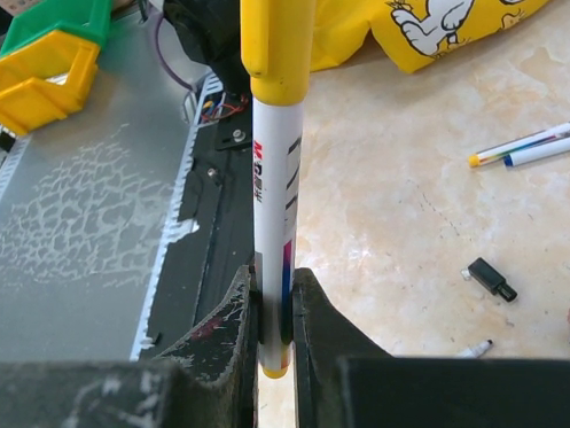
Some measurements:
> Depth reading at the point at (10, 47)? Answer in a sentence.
Along the camera's viewing axis, the point at (10, 47) is 79.0 centimeters out.
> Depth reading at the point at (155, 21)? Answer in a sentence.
Along the camera's viewing axis, the point at (155, 21) is 75.3 centimeters out.
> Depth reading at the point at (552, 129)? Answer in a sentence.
Along the camera's viewing axis, the point at (552, 129) is 33.2 centimeters out.
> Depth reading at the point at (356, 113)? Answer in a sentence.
Along the camera's viewing axis, the point at (356, 113) is 44.6 centimeters out.
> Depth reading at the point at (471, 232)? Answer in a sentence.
Along the camera's viewing axis, the point at (471, 232) is 33.0 centimeters out.
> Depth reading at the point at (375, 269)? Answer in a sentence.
Along the camera's viewing axis, the point at (375, 269) is 35.1 centimeters out.
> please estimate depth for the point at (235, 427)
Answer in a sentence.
The range from the camera to the point at (235, 427) is 5.1 centimeters.
